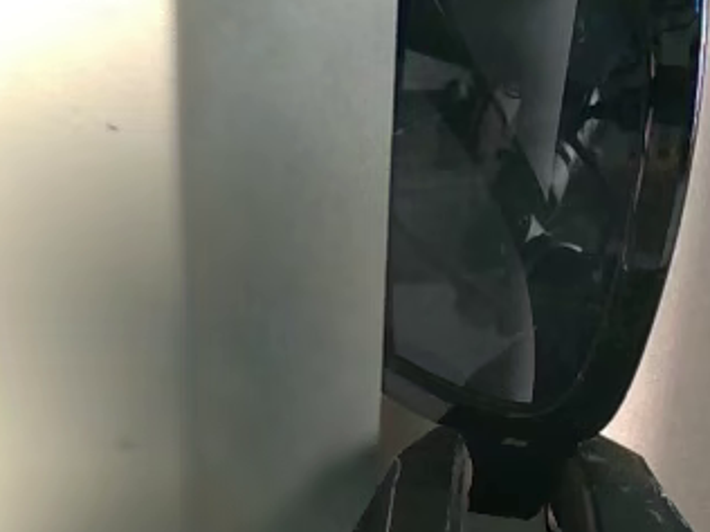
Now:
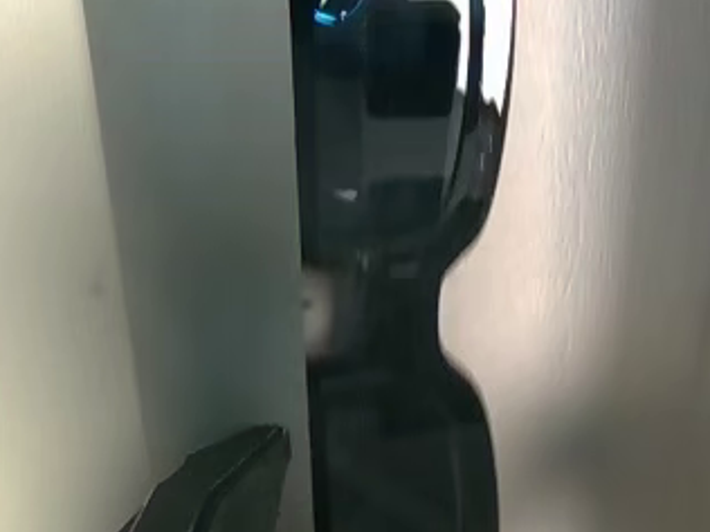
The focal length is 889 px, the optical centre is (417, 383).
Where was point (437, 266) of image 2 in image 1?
moved
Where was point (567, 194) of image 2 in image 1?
hidden
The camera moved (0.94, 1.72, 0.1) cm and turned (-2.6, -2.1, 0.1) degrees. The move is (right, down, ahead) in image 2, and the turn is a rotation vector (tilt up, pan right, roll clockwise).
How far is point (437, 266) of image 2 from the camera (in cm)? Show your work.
In image 1: it moved, so can't triangulate
Depth by eye ≈ 14.0 cm
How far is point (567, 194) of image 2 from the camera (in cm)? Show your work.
In image 1: hidden, so can't triangulate
Depth by eye ≈ 16.2 cm
